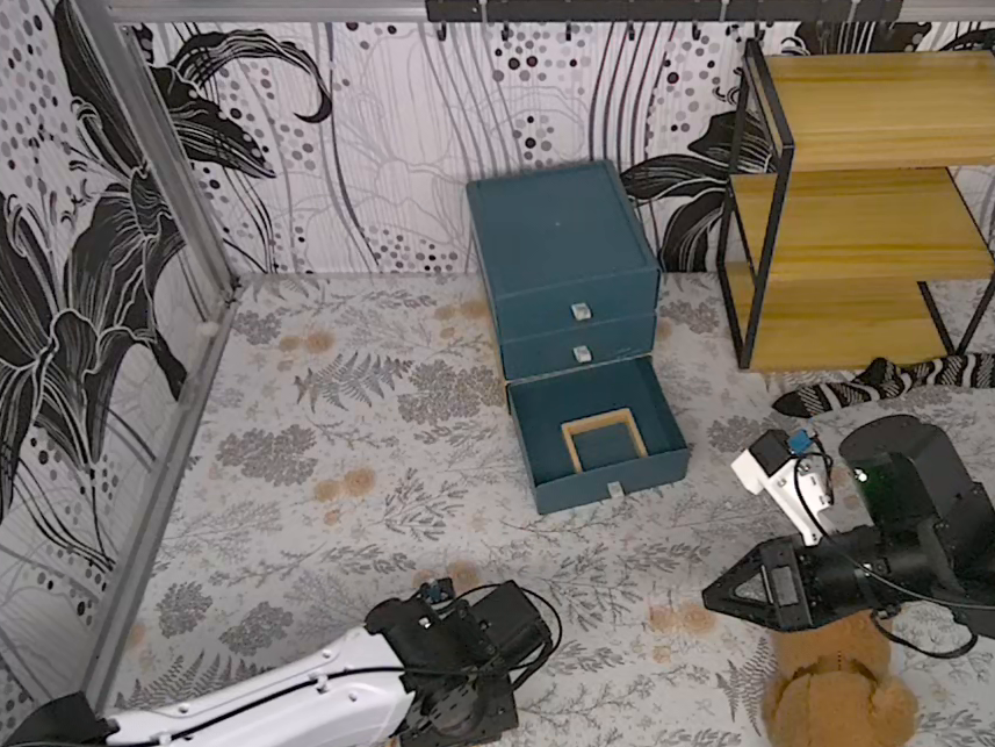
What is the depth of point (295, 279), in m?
1.25
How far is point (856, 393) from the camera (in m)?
1.07
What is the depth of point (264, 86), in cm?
103.1
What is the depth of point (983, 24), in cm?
99.2
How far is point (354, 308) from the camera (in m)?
1.21
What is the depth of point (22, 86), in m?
0.84
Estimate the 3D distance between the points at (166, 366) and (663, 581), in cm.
70.3
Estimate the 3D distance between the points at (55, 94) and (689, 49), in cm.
69.4
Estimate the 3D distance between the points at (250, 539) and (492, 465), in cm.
29.0
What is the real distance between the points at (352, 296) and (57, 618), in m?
0.53
